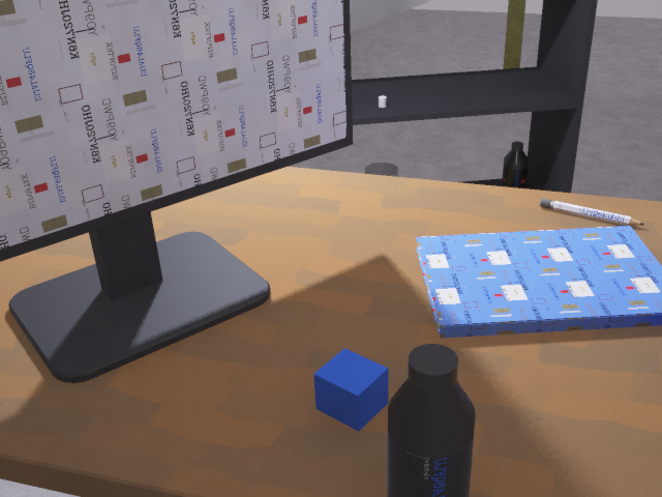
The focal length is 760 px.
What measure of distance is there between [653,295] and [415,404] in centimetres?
36.4

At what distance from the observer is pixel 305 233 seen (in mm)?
869

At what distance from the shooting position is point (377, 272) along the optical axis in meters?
0.792

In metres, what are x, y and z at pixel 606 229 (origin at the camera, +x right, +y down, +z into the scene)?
(0.300, -0.021, 0.824)

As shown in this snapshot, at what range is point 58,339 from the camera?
698mm

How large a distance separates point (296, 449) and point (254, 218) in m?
0.378

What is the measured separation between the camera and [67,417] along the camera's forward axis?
2.043 ft

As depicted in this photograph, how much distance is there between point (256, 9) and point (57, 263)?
0.352 metres

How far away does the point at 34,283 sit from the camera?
80.0cm

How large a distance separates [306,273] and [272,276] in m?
0.036

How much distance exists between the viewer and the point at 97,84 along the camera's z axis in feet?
2.115

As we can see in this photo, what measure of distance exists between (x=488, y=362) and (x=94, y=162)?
38.6 centimetres

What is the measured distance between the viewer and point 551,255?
78.2 cm

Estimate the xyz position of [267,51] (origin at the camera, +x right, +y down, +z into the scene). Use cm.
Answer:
(-6.1, -18.9, 73.1)

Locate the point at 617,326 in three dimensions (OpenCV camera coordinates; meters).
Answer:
(0.263, 0.072, 0.695)

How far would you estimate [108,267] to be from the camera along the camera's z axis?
28.81 inches

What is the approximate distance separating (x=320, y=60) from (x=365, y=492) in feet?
1.418

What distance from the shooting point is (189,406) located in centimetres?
62.9
